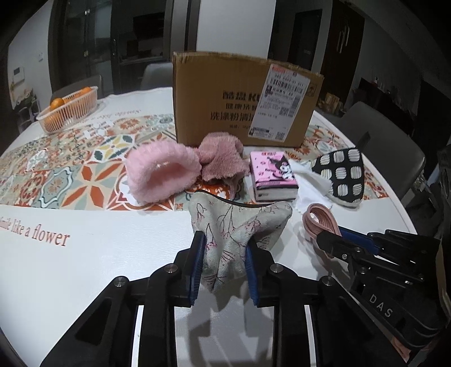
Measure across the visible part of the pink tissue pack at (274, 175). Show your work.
Real size ≈ 5.3 cm
Edges: (251, 176), (294, 175)
Apparent size = √((294 - 251)² + (176 - 175)²) = 43 px
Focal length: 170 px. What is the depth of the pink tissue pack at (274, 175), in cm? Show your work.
Distance = focal length × real size / apparent size = 170 × 5.3 / 43 = 21.0 cm
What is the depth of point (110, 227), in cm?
16.2
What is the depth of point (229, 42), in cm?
99.0
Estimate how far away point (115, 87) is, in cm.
117.5
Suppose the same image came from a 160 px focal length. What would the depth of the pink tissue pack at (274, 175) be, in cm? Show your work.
Distance = focal length × real size / apparent size = 160 × 5.3 / 43 = 19.7 cm
